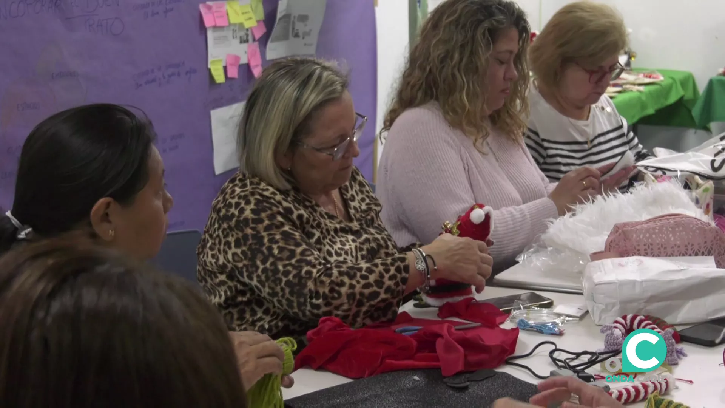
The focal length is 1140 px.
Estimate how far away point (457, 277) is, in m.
1.888
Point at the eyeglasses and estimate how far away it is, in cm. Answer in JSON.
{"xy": [345, 142], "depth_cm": 193.2}
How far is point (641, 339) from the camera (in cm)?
169.8
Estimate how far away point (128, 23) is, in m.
2.483
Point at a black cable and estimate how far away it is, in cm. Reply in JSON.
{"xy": [565, 361], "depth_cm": 169.4}
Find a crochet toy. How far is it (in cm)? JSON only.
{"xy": [465, 229], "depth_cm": 201.6}
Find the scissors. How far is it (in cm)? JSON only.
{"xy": [417, 328], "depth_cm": 177.3}
